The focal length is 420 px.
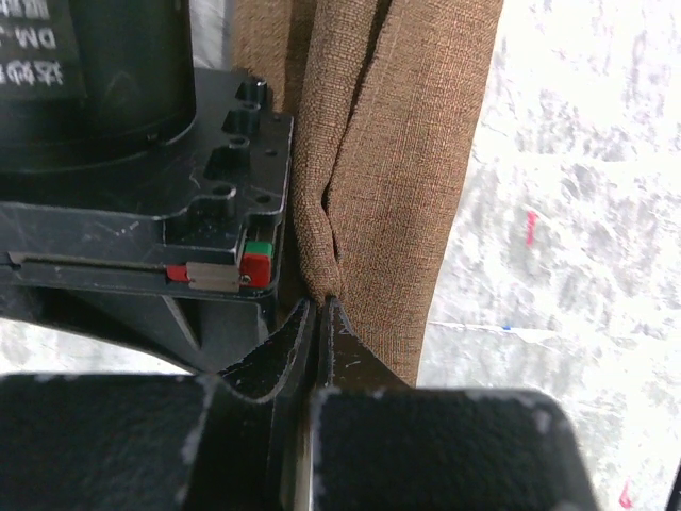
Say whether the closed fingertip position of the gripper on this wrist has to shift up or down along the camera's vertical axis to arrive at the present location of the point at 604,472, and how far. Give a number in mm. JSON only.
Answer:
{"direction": "down", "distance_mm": 97}

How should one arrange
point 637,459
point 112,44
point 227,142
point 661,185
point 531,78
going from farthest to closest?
point 637,459 > point 661,185 > point 531,78 > point 227,142 > point 112,44

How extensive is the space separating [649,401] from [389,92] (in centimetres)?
21.2

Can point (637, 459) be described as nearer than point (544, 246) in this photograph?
No

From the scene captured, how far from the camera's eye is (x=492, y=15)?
138mm

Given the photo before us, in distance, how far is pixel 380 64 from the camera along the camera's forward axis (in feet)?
0.43

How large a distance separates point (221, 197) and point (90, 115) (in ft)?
0.08

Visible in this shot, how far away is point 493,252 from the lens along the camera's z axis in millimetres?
180

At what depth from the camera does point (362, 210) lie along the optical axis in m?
0.14

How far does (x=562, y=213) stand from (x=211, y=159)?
6.33 inches

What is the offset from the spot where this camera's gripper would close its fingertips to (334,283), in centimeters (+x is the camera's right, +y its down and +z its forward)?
(0.4, -0.9, -0.8)

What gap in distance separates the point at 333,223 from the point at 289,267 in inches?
0.84

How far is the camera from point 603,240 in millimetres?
191

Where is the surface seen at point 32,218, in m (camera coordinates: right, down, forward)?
(-0.047, -0.006, 0.064)

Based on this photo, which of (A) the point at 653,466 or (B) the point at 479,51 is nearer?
(B) the point at 479,51

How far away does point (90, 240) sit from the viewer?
0.07m

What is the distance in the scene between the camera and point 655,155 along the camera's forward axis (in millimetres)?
188

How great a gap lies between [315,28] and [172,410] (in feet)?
0.41

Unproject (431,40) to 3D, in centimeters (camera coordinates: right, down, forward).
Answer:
(3.0, -7.0, 13.4)

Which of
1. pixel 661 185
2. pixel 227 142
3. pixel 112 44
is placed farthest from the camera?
pixel 661 185

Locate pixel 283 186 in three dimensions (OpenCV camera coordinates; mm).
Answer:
(-11, -15, 86)

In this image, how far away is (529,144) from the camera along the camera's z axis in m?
0.17

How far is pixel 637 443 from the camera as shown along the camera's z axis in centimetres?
22.1

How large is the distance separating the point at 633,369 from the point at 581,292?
57 mm

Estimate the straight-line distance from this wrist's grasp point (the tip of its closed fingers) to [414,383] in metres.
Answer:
0.05

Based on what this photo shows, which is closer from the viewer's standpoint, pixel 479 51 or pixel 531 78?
pixel 479 51

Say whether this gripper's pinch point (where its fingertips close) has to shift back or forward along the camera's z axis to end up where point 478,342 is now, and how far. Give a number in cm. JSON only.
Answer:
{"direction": "forward", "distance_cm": 3.9}
